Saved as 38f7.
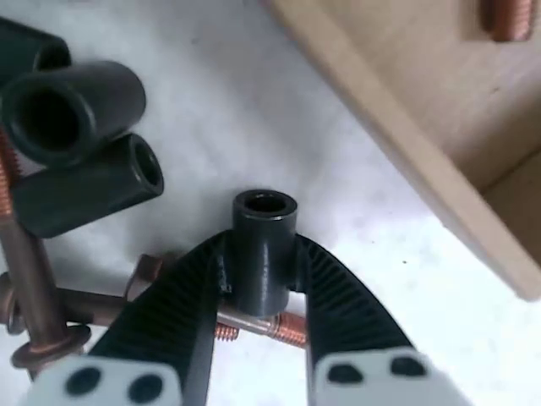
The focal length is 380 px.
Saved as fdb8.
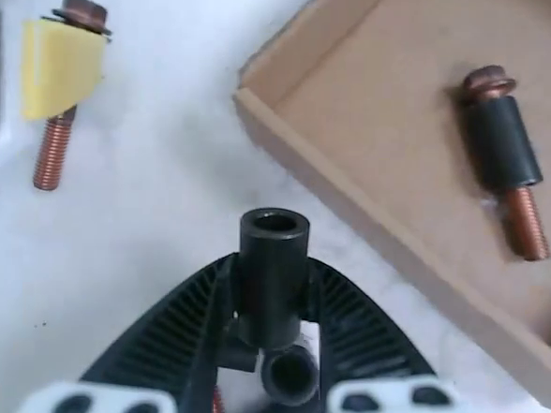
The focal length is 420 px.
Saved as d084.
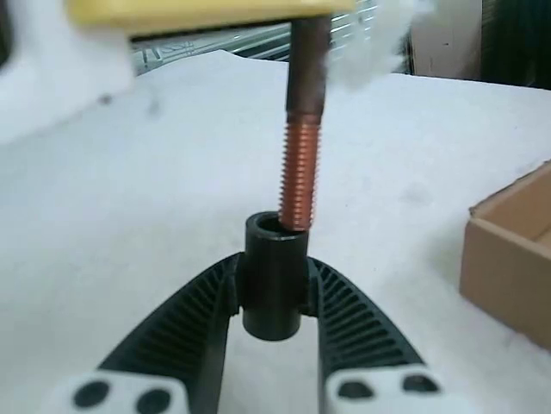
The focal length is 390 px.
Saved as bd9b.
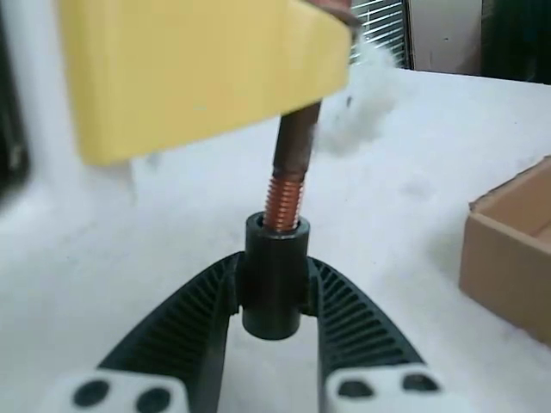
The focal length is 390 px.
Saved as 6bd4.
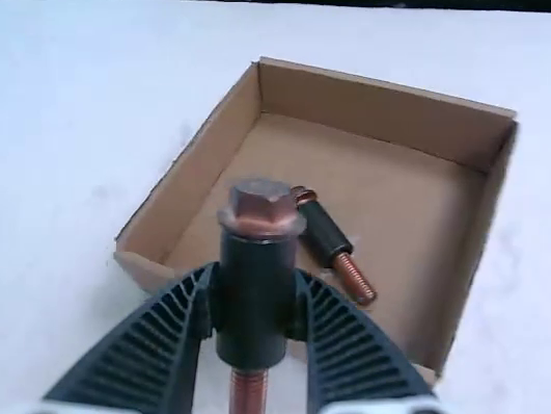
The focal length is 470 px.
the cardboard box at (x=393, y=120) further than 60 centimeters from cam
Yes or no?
No

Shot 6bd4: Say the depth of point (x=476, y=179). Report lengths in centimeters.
Roughly 27.1 centimeters

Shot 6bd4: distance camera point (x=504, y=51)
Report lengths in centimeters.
Roughly 33.6 centimeters

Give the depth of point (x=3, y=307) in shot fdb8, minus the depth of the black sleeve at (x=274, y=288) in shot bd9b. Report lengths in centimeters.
5.0 centimeters

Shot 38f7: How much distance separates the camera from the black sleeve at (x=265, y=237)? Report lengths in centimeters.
Roughly 10.3 centimeters

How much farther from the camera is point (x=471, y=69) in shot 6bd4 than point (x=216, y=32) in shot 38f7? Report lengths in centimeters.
23.1 centimeters

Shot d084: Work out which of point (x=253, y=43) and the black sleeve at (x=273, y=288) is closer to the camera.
The black sleeve at (x=273, y=288)

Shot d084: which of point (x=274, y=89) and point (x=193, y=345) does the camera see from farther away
Point (x=274, y=89)

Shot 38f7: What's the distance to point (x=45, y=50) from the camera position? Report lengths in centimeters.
Roughly 8.7 centimeters

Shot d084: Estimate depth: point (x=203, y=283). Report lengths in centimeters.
Roughly 11.0 centimeters

